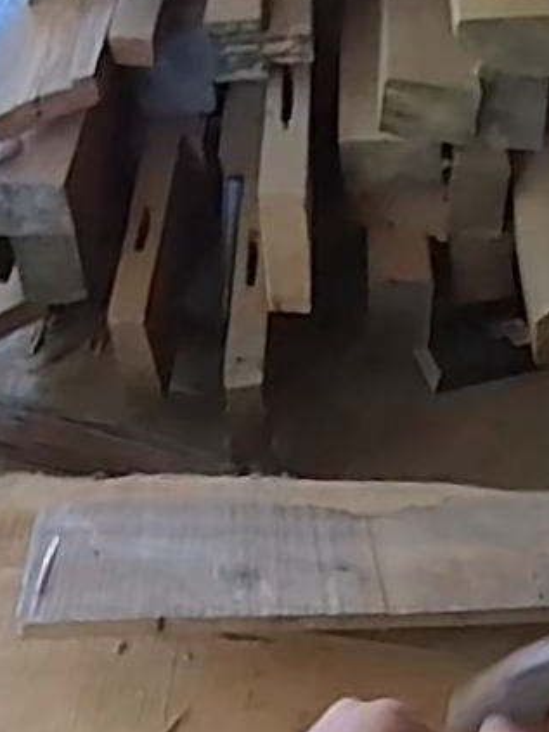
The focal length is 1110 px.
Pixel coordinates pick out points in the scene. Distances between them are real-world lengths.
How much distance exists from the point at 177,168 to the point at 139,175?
0.05 m

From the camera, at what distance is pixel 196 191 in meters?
1.50

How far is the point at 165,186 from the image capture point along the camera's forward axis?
1.45 meters

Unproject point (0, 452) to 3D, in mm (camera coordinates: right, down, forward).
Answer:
(-312, 99, 1315)

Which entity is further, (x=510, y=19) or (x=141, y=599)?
(x=510, y=19)

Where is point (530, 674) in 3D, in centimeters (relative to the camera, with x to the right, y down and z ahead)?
(9.5, 11.4, 40.1)

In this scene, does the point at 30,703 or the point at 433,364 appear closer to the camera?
the point at 30,703

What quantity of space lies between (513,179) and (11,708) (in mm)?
842

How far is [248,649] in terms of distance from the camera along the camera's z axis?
0.70 metres

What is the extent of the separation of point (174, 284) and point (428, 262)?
37.3cm

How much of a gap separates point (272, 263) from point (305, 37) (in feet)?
0.87

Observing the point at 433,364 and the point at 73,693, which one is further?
the point at 433,364

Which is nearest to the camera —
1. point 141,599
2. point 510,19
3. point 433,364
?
point 141,599

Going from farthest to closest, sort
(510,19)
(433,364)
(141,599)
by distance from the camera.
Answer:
(433,364) → (510,19) → (141,599)

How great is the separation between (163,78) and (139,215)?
0.603ft

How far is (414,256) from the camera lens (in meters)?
1.33

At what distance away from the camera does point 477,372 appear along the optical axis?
54.81 inches

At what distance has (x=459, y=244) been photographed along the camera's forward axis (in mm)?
1307

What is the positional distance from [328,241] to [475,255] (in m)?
0.18

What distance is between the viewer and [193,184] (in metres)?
1.50

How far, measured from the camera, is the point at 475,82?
1.17m

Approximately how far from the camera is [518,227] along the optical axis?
1264 mm

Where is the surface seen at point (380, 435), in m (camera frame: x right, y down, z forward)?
(0.139, 0.090, 1.431)
